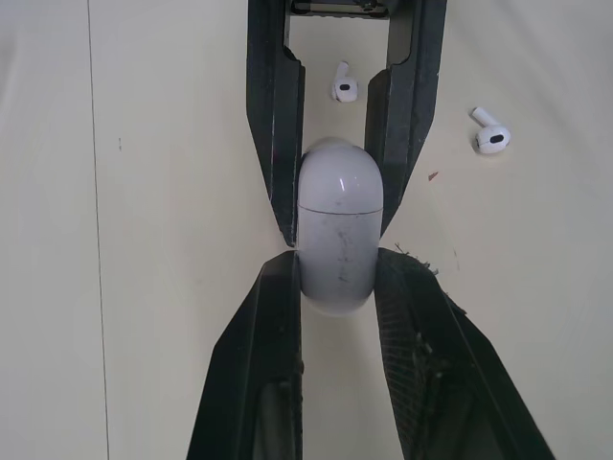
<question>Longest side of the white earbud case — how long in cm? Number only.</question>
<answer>4.1</answer>
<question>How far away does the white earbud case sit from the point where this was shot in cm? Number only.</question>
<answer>8.2</answer>
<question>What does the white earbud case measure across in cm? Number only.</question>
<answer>2.0</answer>
